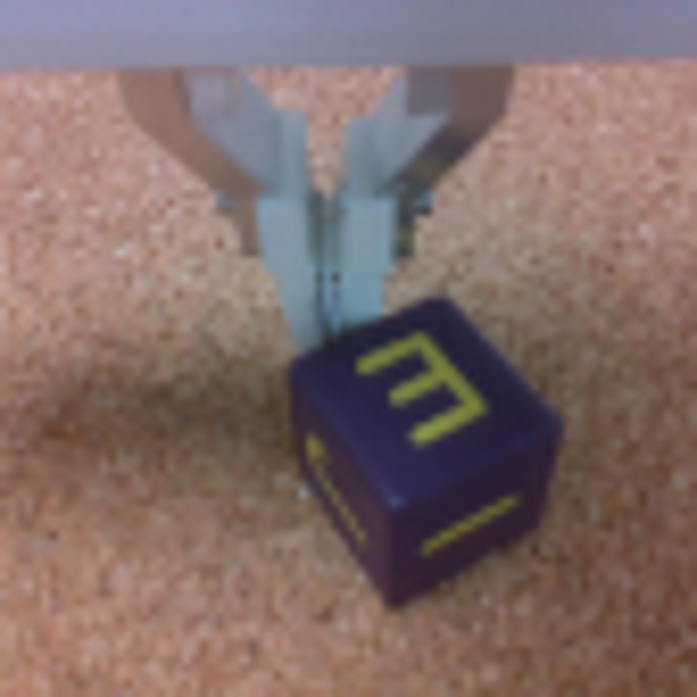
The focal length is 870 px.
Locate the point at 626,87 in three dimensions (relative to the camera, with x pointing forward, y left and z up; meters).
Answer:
(0.264, -0.081, 0.079)

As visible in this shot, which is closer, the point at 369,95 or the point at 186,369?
the point at 186,369

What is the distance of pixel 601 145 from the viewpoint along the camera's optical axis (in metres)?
0.247

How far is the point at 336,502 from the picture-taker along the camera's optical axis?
16.1 cm

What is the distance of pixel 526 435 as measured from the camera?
0.142 m

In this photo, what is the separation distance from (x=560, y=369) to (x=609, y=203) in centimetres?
5.9

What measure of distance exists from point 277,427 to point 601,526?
69mm

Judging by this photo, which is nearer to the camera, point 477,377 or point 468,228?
point 477,377

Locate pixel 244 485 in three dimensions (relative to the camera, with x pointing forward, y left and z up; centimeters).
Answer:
(17.9, 2.3, -2.8)

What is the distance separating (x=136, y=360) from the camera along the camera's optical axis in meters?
0.201

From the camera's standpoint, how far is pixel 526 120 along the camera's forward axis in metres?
0.255

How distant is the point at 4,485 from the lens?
0.181 m

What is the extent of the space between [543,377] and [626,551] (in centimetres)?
4.3

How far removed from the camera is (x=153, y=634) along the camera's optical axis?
0.159m

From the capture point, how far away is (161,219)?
23.2cm

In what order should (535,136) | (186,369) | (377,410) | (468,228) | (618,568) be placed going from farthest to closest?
(535,136) > (468,228) > (186,369) > (618,568) > (377,410)

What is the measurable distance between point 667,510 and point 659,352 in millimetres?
41

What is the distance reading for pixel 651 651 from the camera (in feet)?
0.506

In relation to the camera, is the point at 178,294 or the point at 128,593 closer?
the point at 128,593

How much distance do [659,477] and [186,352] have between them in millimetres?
106

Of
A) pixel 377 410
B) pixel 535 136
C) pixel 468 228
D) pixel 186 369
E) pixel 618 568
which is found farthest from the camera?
pixel 535 136

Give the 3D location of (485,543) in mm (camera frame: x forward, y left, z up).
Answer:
(160, -24, -36)

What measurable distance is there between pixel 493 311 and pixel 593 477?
4.9cm
